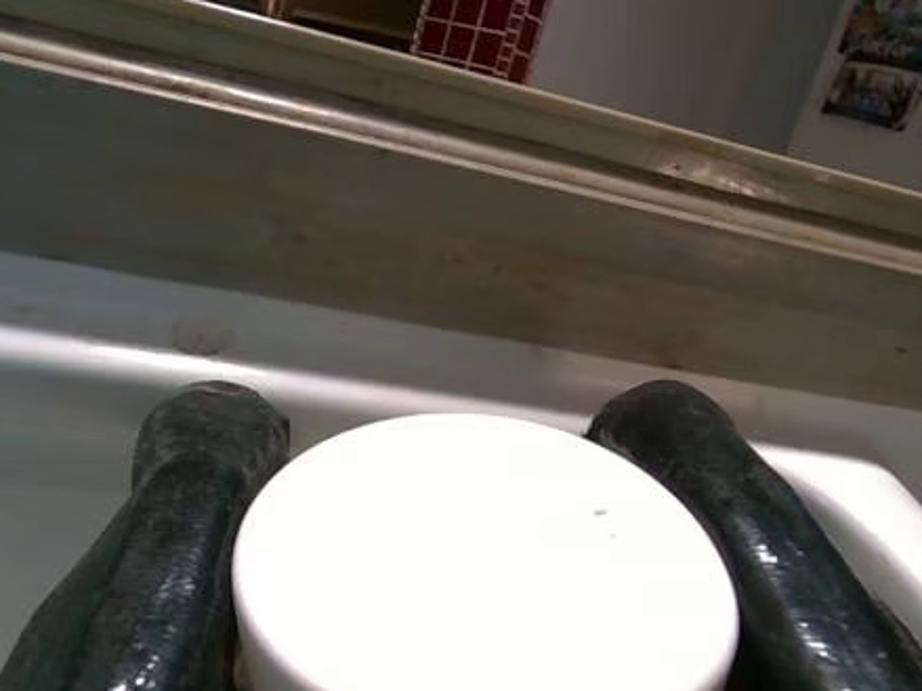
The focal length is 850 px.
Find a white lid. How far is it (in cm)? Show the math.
Location: (482, 620)
Edge pixels: (239, 611), (733, 647)
Apparent size = √((733 - 239)² + (647 - 611)²) = 495 px
Physical size ≈ 3.5 cm
Depth = focal length × physical size / apparent size = 850 × 3.5 / 495 = 6.0 cm
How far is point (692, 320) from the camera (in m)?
0.134
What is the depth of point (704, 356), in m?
0.137
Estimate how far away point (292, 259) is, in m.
0.119
